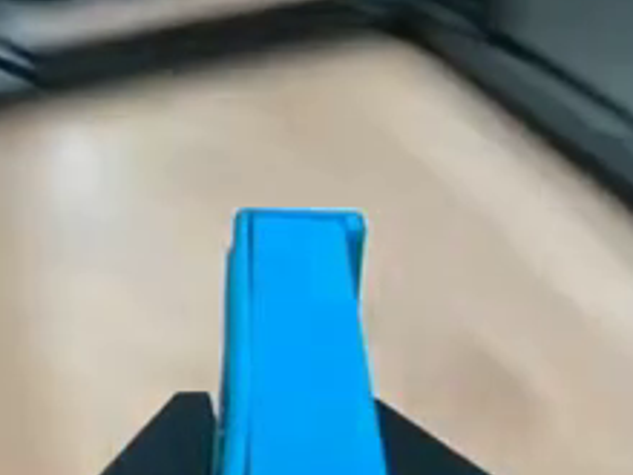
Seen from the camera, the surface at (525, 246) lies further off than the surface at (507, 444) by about 112 mm.
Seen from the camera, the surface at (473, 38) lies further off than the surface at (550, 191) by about 152 mm.
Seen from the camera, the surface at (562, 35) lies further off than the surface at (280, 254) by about 2947 mm.
